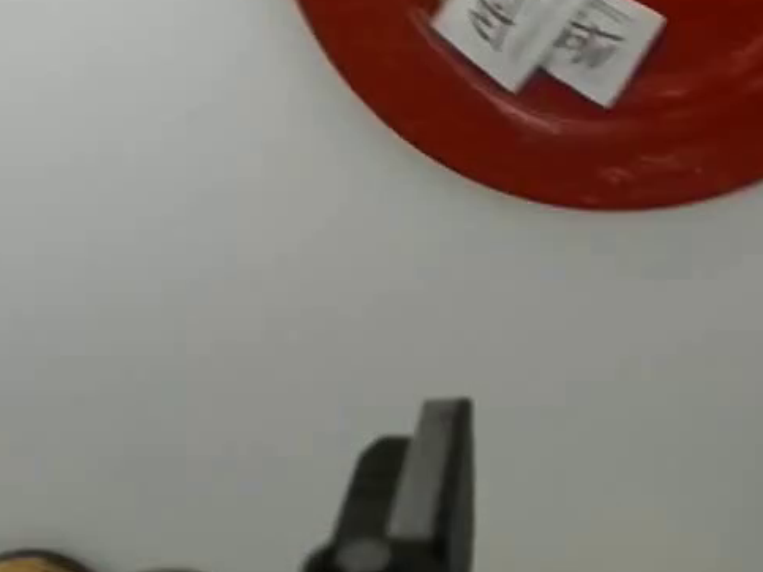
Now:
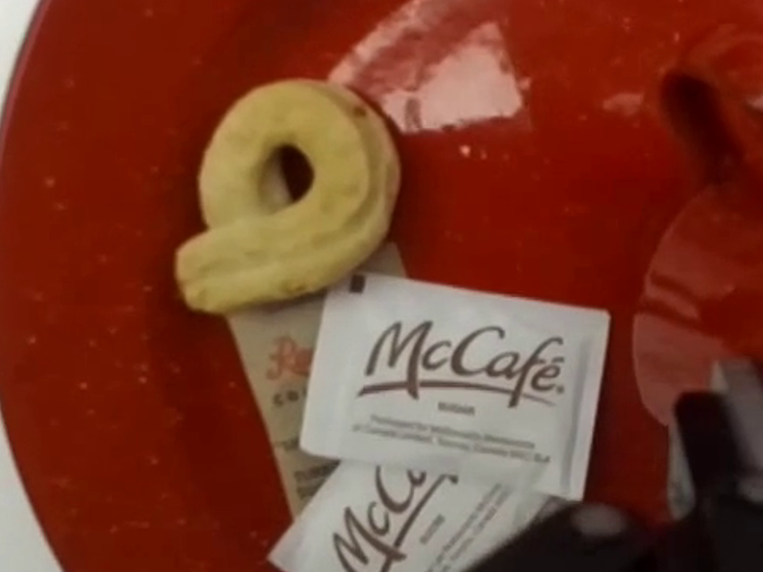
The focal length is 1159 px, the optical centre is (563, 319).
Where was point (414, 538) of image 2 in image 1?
[520, 11]
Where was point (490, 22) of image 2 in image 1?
out of view
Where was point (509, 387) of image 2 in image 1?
out of view
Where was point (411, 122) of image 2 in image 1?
out of view
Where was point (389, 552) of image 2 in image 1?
[505, 20]
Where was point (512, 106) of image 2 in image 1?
out of view
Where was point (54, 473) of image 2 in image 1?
out of view
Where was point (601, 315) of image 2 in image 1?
out of view
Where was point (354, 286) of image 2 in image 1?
out of view
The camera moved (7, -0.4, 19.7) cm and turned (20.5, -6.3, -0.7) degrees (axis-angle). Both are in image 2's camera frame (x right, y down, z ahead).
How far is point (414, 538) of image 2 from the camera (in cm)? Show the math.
Match in image 1: (520, 11)
Lens distortion: small
With the camera's turn undone = (520, 11) rotated by (-20.5, 6.3, 0.7) degrees = (650, 434)
Shift in x = 650 − 414 = 236 px
Pixels from centre = 650 − 563 = 87 px
Depth = (focal length × move right − pixels from centre × move ahead) ÷ shift = (1159 × 7 − 87 × 19.7) ÷ 236 = (8113 − 1713.9) ÷ 236 = 6399.1 ÷ 236 = 27.1 cm
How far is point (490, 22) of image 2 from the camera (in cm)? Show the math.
Match in image 1: out of view, so can't triangulate
Depth ≈ 25.1 cm
